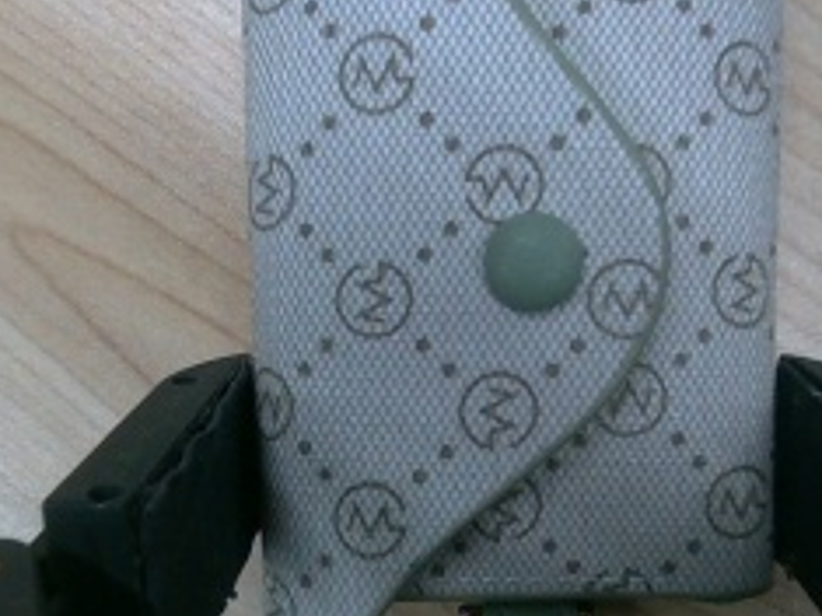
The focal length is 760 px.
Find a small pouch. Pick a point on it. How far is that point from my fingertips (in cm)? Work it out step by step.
Where the fingertips would meet: at (506, 397), depth: about 11.2 cm
Small pouch: at (512, 85), depth: about 7.1 cm
Ahead = object depth - fingertip depth = 7.1 - 11.2 = -4.1 cm
Right of the fingertips: about -0.3 cm
Down from the fingertips: about -3.1 cm
Total distance = sqrt(ahead^2 + right^2 + down^2) = sqrt((-4.1)^2 + (-0.3)^2 + (-3.1)^2) = 5.1 cm
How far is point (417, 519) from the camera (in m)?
0.076
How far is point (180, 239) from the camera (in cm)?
10.9
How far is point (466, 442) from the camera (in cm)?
7.5
